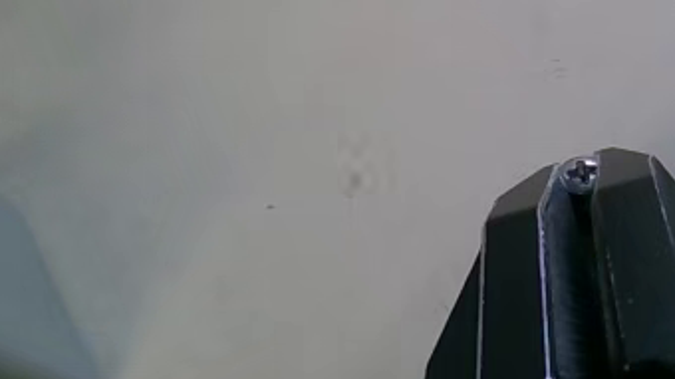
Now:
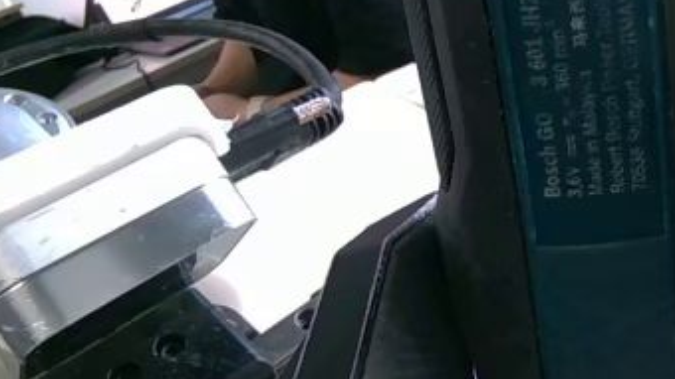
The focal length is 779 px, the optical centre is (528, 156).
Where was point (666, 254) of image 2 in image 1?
moved
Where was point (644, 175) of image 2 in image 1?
moved
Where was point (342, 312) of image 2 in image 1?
on the gripper
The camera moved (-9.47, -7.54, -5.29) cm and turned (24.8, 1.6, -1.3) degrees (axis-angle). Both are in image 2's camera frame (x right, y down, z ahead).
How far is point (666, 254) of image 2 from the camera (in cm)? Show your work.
Same point in image 1: it moved, so can't triangulate
Depth ≈ 7.2 cm
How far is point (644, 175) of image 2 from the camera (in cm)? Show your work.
Same point in image 1: it moved, so can't triangulate
Depth ≈ 6.9 cm
